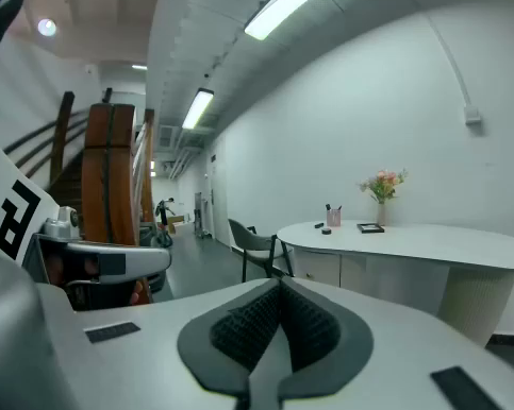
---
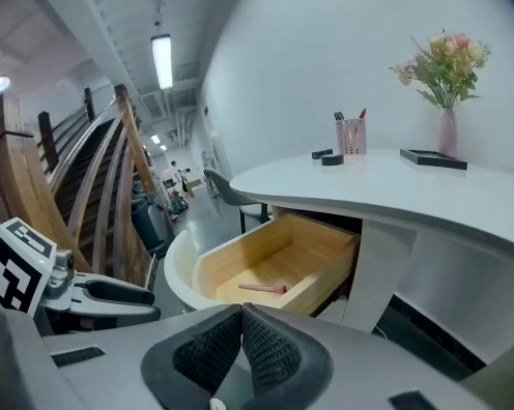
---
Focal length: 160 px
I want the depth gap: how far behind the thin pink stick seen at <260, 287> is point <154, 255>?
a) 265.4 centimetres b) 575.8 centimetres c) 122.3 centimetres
c)

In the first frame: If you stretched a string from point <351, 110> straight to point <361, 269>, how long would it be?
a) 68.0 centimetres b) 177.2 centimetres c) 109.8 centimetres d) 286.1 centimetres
c)

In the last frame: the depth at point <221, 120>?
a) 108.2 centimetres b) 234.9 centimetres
b)

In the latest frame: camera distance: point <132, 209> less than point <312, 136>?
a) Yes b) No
b)

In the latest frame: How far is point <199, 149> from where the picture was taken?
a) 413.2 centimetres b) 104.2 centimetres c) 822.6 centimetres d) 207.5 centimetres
a)

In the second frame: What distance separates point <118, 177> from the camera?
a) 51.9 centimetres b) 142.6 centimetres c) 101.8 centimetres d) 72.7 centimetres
b)

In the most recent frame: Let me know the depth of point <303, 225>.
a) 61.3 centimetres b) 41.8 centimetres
b)

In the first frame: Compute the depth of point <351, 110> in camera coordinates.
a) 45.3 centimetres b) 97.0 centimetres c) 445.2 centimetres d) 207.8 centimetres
b)

